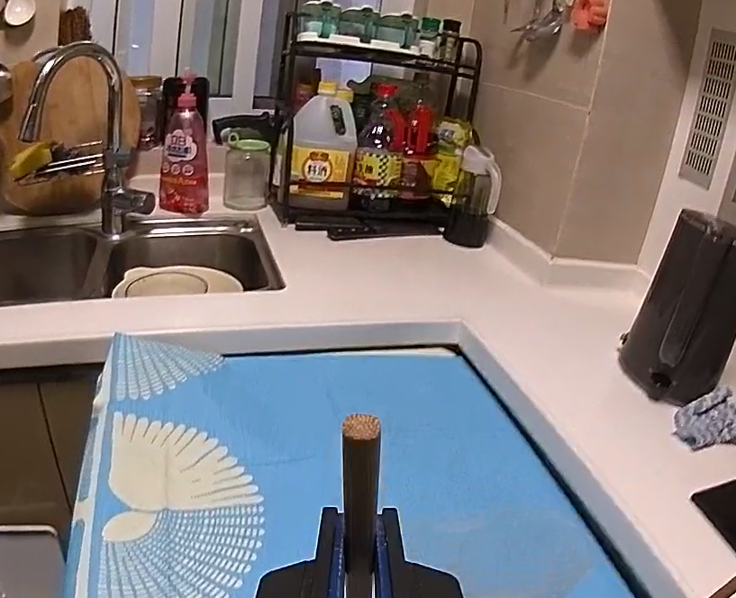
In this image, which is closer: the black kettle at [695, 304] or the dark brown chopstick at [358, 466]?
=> the dark brown chopstick
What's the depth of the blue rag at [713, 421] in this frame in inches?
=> ~23.7 inches
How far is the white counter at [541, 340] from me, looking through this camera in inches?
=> ~30.5 inches
